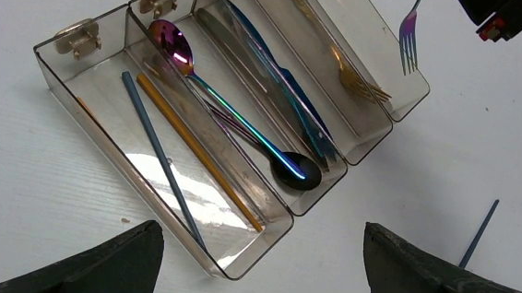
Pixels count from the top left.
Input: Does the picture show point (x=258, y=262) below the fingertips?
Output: Yes.
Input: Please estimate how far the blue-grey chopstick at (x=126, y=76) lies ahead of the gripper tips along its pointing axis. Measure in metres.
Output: The approach depth from the fingertips to the blue-grey chopstick at (x=126, y=76) is about 0.208 metres.
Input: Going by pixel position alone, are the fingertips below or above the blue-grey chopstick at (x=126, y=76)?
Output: The fingertips appear below the blue-grey chopstick at (x=126, y=76) in the camera image.
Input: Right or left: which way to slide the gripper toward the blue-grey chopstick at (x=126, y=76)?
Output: To center on the blue-grey chopstick at (x=126, y=76), the arm must translate left.
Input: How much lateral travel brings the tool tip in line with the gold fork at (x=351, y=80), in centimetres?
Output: With respect to the gripper tips, the lateral displacement of the gold fork at (x=351, y=80) is 9.7 centimetres to the right.
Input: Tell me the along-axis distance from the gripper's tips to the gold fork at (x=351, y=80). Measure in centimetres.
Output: Looking down the gripper's axis, the fingertips are behind the gold fork at (x=351, y=80) by 29.8 centimetres.
